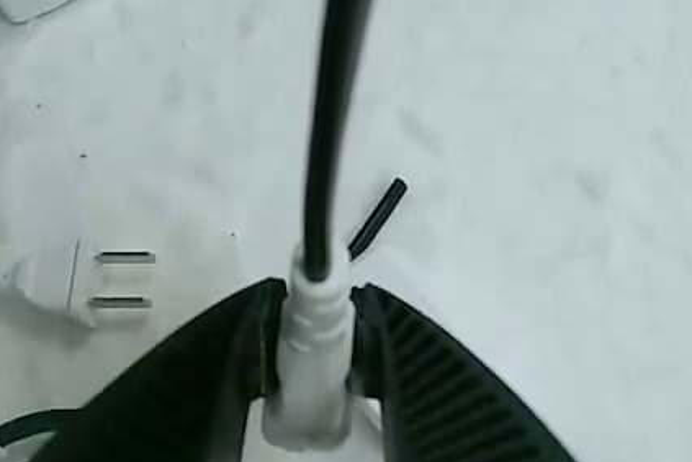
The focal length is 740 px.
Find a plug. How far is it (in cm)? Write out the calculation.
Location: (306, 382)
Opposite edges: (279, 340), (352, 350)
Size in pixels = √((352 - 279)² + (350 - 340)²) = 74 px
Physical size ≈ 1.3 cm
Depth = focal length · physical size / size in pixels = 740 · 1.3 / 74 = 13.0 cm
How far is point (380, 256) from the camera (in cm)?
19.7
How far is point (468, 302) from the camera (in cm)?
18.9
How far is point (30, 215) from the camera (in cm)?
21.4
